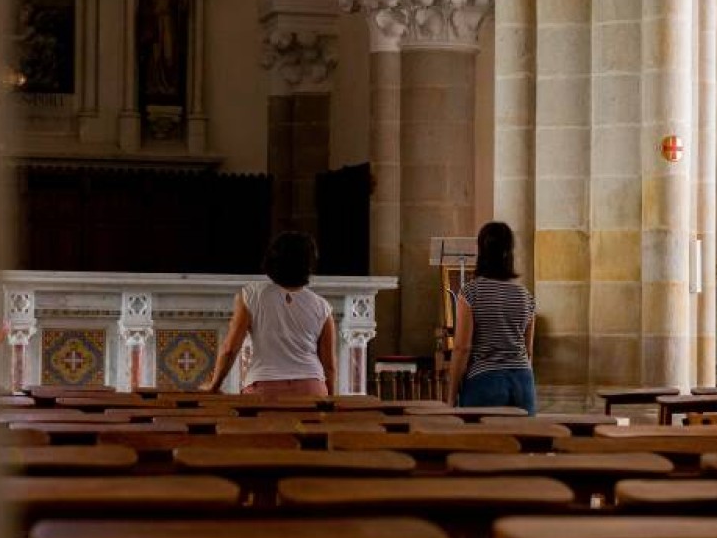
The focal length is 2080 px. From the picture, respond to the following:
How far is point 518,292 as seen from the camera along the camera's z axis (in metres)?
7.86

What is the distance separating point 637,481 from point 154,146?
18476 mm

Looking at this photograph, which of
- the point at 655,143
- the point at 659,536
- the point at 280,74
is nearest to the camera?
the point at 659,536

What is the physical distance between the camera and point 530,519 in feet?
9.72

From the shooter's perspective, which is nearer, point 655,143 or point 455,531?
point 455,531

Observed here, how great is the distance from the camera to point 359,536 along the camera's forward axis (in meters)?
2.68

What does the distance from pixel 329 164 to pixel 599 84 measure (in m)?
9.66

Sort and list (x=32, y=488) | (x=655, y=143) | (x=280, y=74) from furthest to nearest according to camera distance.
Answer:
(x=280, y=74)
(x=655, y=143)
(x=32, y=488)

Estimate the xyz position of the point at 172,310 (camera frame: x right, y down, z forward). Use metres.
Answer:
(-1.13, 0.25, 12.73)

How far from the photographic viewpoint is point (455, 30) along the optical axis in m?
18.5

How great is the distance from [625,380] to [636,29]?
6.64ft

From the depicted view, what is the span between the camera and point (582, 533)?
2748mm

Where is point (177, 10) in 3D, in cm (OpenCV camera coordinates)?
(-189, -270, 2182)

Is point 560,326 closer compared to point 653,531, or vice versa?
point 653,531

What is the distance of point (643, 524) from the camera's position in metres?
2.87

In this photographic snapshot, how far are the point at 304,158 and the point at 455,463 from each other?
1747 centimetres

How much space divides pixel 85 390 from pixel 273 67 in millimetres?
13969

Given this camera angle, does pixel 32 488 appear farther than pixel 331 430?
No

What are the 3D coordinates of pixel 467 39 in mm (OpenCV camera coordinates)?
(972, -2047, 18567)

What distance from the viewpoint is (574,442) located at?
4.67 meters

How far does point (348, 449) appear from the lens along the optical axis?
470 centimetres

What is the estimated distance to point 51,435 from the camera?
4.98 m

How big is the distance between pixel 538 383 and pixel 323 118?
9.50 meters
